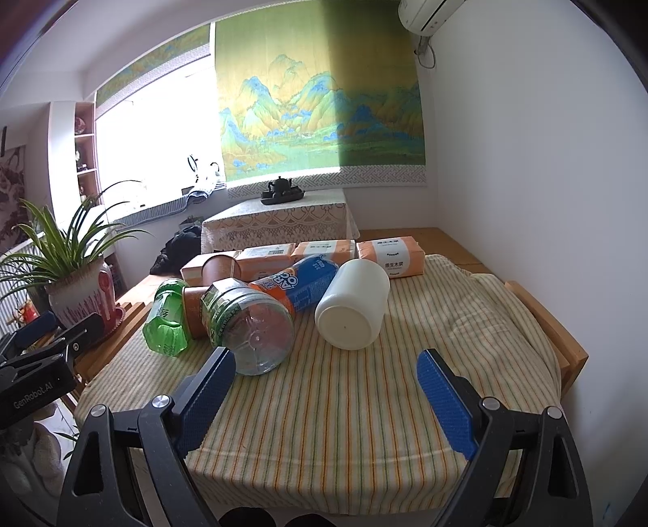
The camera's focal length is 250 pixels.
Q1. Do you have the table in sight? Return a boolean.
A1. true

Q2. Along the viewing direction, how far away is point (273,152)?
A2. 158.6 centimetres

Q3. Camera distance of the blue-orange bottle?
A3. 32.1 centimetres

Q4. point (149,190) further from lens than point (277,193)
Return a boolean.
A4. true

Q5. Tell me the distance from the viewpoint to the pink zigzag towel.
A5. I can't spot any pink zigzag towel.

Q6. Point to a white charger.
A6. This image doesn't seem to have a white charger in it.

